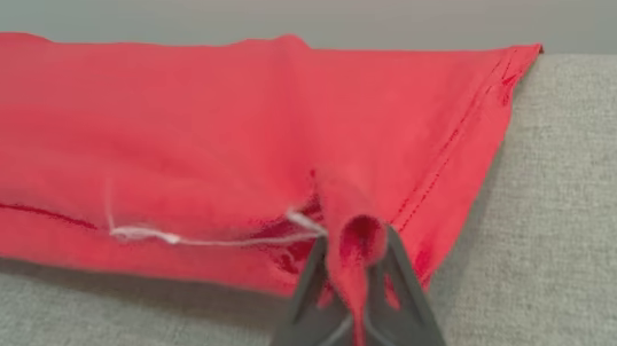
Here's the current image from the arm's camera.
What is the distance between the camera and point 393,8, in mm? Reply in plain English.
Point 393,8 is at a depth of 418 millimetres.
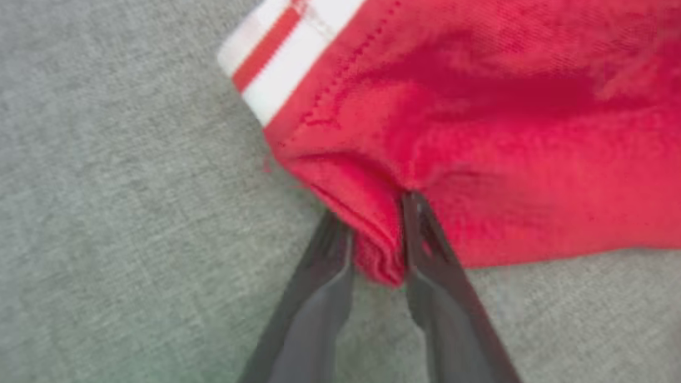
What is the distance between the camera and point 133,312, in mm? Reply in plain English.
Point 133,312 is at a depth of 76 millimetres.
